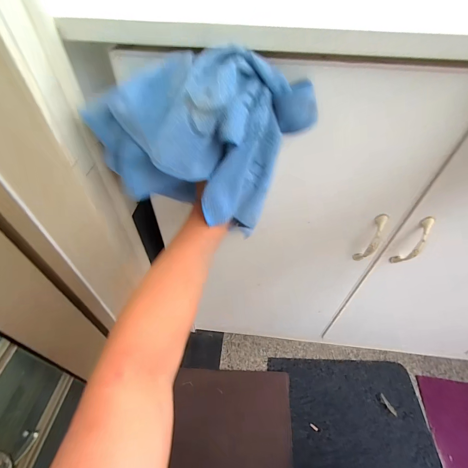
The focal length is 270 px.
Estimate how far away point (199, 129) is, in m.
0.222
